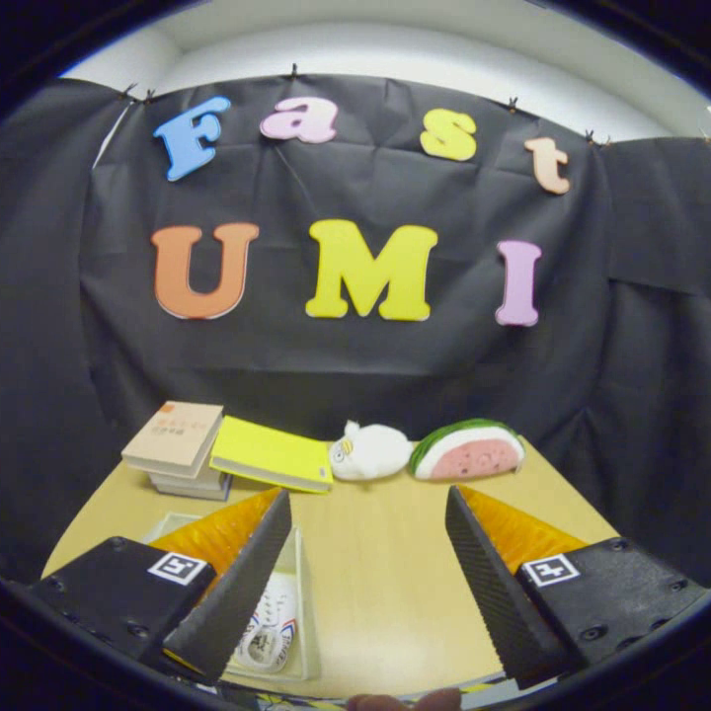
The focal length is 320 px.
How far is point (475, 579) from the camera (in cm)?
8.5
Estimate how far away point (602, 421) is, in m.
0.948
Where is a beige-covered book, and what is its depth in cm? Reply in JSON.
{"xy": [173, 437], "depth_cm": 53.5}
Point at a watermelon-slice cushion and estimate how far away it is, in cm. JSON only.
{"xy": [469, 450], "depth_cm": 66.7}
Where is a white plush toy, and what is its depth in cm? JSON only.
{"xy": [369, 450], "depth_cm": 66.2}
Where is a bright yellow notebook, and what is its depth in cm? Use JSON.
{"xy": [270, 453], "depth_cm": 60.9}
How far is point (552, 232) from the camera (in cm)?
84.1
